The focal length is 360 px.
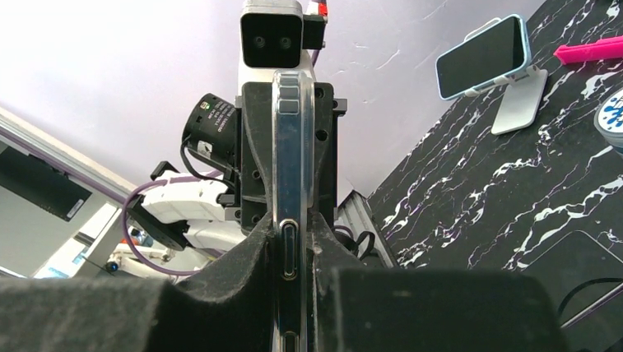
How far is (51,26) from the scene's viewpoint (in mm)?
643

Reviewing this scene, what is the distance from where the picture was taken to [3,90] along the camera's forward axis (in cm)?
67.8

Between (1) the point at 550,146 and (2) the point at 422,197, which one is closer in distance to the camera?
(1) the point at 550,146

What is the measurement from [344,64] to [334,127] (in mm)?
510

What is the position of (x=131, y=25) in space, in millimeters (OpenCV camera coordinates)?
(-332, -278, 652)

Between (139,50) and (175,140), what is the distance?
0.18 m

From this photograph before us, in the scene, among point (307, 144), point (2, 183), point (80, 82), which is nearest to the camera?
point (307, 144)

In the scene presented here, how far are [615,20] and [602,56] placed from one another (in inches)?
2.94

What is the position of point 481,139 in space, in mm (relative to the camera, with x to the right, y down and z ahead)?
(273, -59, 574)

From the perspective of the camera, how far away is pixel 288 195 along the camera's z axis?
11.5cm

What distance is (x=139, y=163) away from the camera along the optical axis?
756 mm

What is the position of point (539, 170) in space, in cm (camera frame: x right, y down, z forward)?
(28.4, -0.7, 44.1)

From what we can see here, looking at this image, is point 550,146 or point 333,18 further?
point 333,18

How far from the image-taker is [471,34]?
0.53 meters

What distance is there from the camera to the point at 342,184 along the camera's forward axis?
824mm

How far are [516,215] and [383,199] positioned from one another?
30.5 cm

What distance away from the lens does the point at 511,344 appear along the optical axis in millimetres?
29

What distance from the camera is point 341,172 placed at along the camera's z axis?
0.81 m

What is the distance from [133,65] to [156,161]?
0.648ft

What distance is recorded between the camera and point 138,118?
0.72 meters

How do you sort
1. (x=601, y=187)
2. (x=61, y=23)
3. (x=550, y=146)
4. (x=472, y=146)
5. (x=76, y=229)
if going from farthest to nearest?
1. (x=76, y=229)
2. (x=61, y=23)
3. (x=472, y=146)
4. (x=550, y=146)
5. (x=601, y=187)

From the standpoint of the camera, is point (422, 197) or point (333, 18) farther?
point (333, 18)

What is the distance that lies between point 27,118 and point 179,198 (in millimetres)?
480
